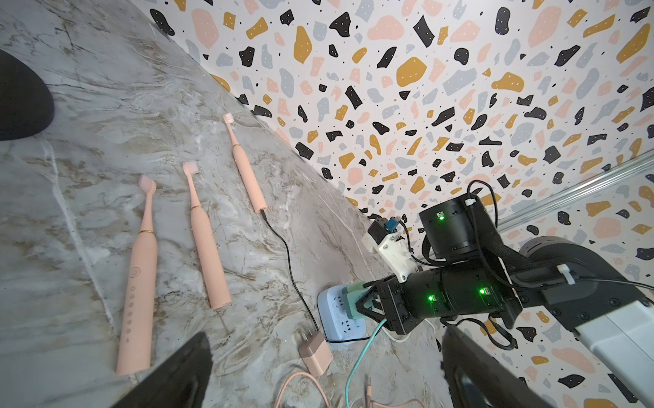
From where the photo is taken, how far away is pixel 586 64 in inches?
20.23

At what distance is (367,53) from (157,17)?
0.449m

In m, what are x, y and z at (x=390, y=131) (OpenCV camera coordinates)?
(0.186, -0.206, 0.629)

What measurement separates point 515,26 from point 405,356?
0.725m

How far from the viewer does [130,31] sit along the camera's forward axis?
0.410 m

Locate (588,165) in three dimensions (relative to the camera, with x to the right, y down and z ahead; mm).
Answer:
(779, -130, 673)

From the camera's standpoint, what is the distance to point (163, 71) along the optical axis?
1.381 feet

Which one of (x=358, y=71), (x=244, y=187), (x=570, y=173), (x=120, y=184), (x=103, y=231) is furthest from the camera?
(x=570, y=173)

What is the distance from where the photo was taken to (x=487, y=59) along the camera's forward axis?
513mm

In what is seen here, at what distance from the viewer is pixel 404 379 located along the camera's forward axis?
20.44 inches

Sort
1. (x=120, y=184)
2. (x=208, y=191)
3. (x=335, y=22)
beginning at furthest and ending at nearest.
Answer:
(x=335, y=22) → (x=208, y=191) → (x=120, y=184)

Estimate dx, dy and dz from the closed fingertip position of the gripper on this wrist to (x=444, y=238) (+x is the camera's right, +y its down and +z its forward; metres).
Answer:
(0.139, -0.022, 0.168)

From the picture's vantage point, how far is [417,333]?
2.172 feet

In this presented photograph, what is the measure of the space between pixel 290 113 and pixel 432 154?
16.50 inches

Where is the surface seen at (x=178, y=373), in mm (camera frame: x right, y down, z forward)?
(-46, 48, 73)

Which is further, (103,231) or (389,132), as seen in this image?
(389,132)

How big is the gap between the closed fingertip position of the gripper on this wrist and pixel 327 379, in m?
0.344

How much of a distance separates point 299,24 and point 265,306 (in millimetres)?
522

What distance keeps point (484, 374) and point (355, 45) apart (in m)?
0.582

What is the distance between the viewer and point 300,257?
457 millimetres

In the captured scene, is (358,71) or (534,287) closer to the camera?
(534,287)

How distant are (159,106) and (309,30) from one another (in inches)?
13.00

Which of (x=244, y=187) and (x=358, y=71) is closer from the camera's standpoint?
(x=244, y=187)

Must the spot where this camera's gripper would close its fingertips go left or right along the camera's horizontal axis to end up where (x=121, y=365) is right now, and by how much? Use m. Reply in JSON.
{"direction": "left", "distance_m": 0.179}

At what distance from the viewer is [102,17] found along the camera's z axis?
380 millimetres

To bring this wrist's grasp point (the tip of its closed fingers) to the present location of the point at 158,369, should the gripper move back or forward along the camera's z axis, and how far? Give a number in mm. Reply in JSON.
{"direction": "back", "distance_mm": 23}

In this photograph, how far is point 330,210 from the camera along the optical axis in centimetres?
62.7
